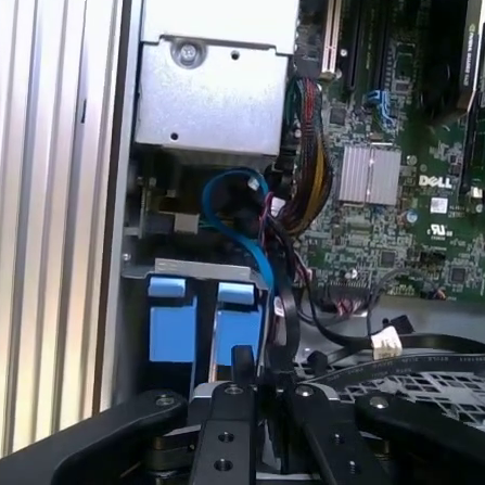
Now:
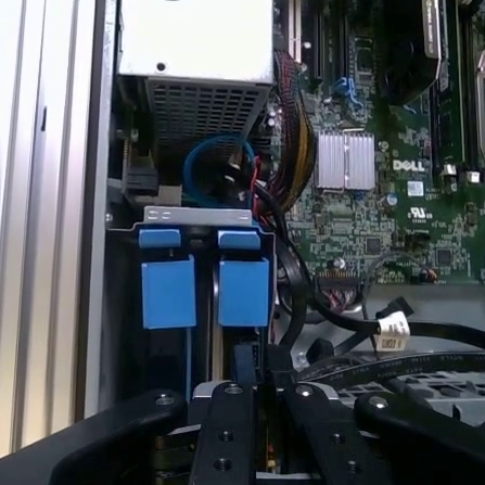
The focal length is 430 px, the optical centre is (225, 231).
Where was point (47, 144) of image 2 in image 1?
[85, 139]
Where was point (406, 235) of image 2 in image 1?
[422, 252]
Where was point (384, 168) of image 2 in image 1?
[409, 183]
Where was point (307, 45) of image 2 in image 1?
[343, 52]
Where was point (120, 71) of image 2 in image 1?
[137, 139]
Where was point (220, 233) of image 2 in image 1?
[220, 287]
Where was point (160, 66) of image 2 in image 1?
[173, 136]
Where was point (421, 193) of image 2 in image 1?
[444, 210]
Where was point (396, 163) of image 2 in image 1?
[423, 178]
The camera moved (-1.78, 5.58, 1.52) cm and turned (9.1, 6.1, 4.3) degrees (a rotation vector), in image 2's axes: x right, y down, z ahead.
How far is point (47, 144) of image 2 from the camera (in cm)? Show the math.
Match in image 1: (85, 139)
Lens distortion: small
Corrected for the turn = (85, 139) rotated by (-9.1, -6.1, -4.3) degrees = (31, 219)
Parallax in y = 219 - 144 = 75 px
Pixels from centre = 219 - 231 = -12 px
Depth = (focal length * move down - pixels from centre * move ahead) / parallax = (430 * 5.58 - (-12) * 1.52) / 75 = (2399.4 - (-18.24)) / 75 = 2417.64 / 75 = 32.2 cm
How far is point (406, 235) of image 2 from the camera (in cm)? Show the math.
Match in image 1: (422, 252)
Lens distortion: small
Corrected for the turn = (422, 252) rotated by (-9.1, -6.1, -4.3) degrees = (375, 306)
Parallax in y = 306 - 235 = 71 px
Pixels from centre = 306 - 231 = 75 px
Depth = (focal length * move down - pixels from centre * move ahead) / parallax = (430 * 5.58 - 75 * 1.52) / 71 = (2399.4 - 114) / 71 = 2285.4 / 71 = 32.2 cm
